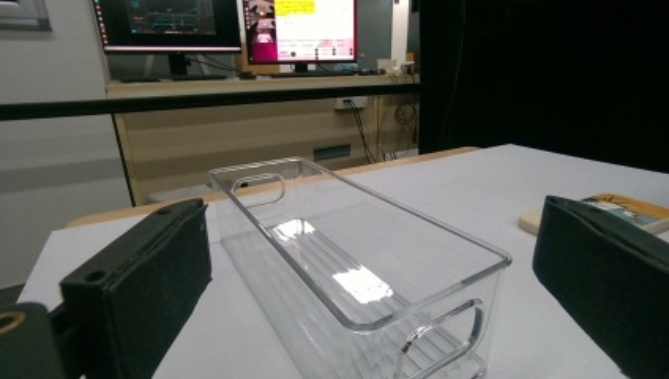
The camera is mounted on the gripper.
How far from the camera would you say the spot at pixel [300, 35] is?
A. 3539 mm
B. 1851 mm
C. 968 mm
B.
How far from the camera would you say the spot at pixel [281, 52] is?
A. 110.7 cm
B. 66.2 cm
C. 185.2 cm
C.
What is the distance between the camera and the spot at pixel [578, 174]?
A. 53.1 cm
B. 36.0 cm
A.
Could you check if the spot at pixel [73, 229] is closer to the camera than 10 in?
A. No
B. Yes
A.
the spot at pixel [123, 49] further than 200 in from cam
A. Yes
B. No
B.
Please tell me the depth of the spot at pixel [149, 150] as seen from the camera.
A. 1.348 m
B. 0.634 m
A.
